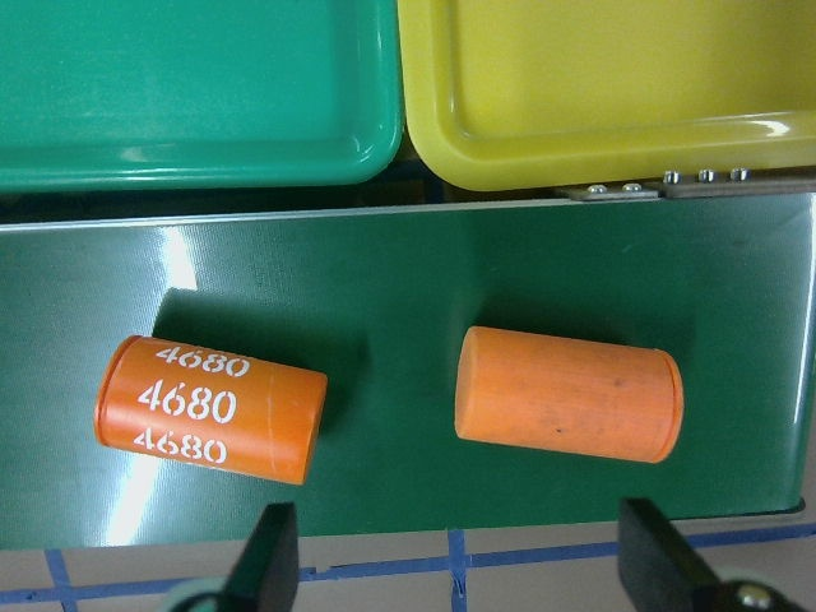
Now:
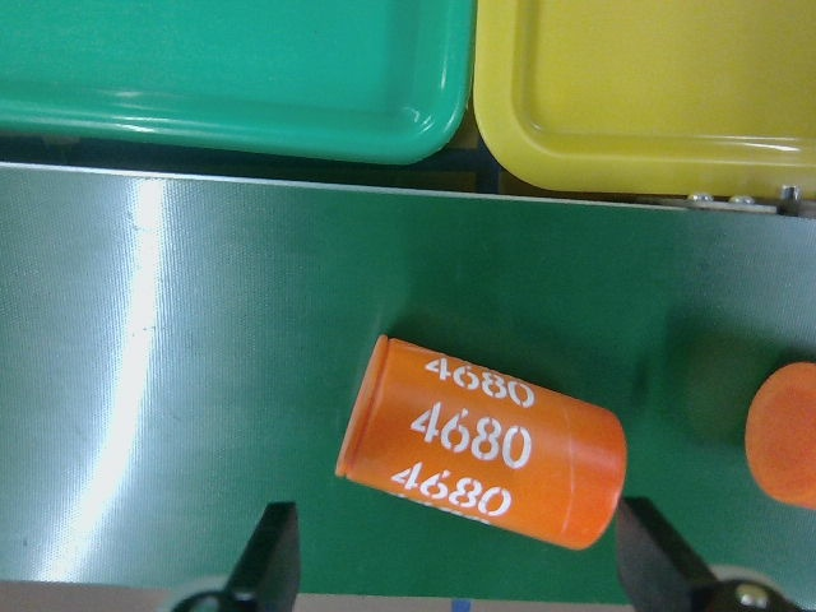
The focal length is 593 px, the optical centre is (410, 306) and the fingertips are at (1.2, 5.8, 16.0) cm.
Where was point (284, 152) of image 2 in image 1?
[257, 185]
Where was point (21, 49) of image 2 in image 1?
[33, 120]
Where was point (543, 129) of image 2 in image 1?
[474, 137]
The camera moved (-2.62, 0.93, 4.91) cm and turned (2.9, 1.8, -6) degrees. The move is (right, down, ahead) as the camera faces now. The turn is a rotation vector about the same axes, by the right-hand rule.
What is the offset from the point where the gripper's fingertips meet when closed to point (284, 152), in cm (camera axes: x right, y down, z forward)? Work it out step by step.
Match in image 1: (257, 185)
Lens distortion: small
Without the rotation = (257, 185) rotated by (-2.9, -1.8, 6) degrees = (251, 199)
Parallax in y = 199 − 152 = 47 px
Pixels from centre = 199 − 306 = -107 px
Depth = (focal length × move down − pixels from centre × move ahead) / parallax = (593 × 0.93 − (-107) × 4.91) / 47 = (551.49 − (-525.37)) / 47 = 1076.86 / 47 = 22.9 cm
Right of the camera = (x − centre x) × depth / focal length = (284 − 410) × 22.9 / 593 = -4.9 cm
Down from the camera = (y − centre y) × depth / focal length = (152 − 306) × 22.9 / 593 = -5.9 cm
From the fingertips = (right, down, depth) − fingertips = (-4.9, -5.9, 22.9) − (1.2, 5.8, 16.0) = (-6.1, -11.7, 6.9) cm
Between the fingers? no
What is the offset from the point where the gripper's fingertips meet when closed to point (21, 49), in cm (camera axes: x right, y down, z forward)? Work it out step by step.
Match in image 1: (33, 120)
Lens distortion: small
Without the rotation = (33, 120) rotated by (-2.9, -1.8, 6) degrees = (33, 110)
Parallax in y = 110 − 49 = 61 px
Pixels from centre = 110 − 306 = -196 px
Depth = (focal length × move down − pixels from centre × move ahead) / parallax = (593 × 0.93 − (-196) × 4.91) / 61 = (551.49 − (-962.36)) / 61 = 1513.85 / 61 = 24.8 cm
Right of the camera = (x − centre x) × depth / focal length = (21 − 410) × 24.8 / 593 = -16.3 cm
Down from the camera = (y − centre y) × depth / focal length = (49 − 306) × 24.8 / 593 = -10.7 cm
From the fingertips = (right, down, depth) − fingertips = (-16.3, -10.7, 24.8) − (1.2, 5.8, 16.0) = (-17.5, -16.5, 8.8) cm
Between the fingers? no
